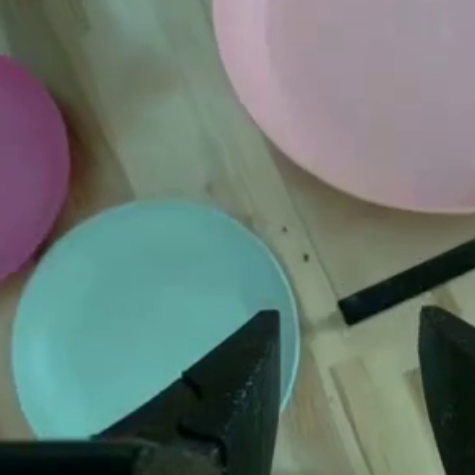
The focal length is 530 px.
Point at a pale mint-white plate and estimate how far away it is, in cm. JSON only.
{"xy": [159, 274], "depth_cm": 38.7}
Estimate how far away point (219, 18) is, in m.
0.229
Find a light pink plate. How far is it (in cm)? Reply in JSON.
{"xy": [441, 68], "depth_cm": 24.2}
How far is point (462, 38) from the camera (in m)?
0.243
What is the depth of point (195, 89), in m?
0.417
